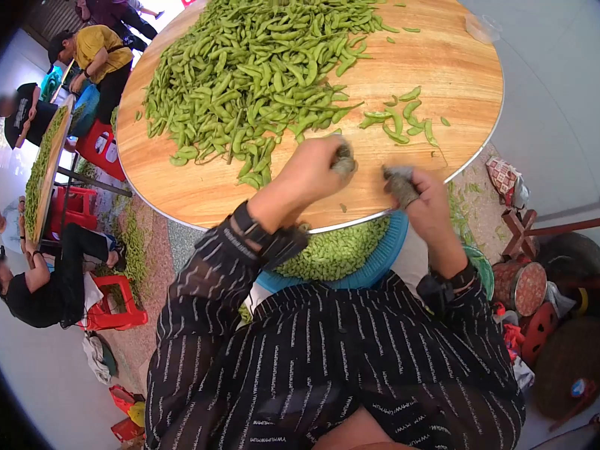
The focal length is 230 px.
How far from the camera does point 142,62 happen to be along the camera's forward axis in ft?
1.678

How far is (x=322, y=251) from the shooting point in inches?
22.70

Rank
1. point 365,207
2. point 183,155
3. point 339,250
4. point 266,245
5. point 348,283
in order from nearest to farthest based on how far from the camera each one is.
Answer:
1. point 266,245
2. point 365,207
3. point 183,155
4. point 348,283
5. point 339,250

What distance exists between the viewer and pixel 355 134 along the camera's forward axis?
1.107 feet

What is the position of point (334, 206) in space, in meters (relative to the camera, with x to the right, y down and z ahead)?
(0.050, -0.026, 0.331)

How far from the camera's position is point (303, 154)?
0.875 ft

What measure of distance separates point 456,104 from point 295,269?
1.713 feet

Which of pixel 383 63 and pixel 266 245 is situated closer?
pixel 266 245

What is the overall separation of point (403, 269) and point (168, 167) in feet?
1.777

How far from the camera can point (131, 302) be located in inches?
46.34

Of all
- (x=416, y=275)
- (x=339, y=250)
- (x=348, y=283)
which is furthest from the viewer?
(x=339, y=250)

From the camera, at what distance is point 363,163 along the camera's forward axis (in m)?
0.330

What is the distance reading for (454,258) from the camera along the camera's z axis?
9.37 inches

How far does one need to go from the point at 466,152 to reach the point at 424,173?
0.155m

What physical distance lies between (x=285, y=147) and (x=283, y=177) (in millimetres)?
117

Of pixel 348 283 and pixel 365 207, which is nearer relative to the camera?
pixel 365 207

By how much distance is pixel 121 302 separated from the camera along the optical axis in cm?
118.2

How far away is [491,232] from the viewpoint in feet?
2.957

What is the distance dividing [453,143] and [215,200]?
16.27 inches

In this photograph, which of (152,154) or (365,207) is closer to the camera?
(365,207)

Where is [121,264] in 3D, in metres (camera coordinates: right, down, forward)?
(-1.232, 0.284, 1.206)

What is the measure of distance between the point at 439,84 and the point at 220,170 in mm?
442

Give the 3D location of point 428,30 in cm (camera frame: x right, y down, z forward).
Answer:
(29.6, -46.6, 33.3)
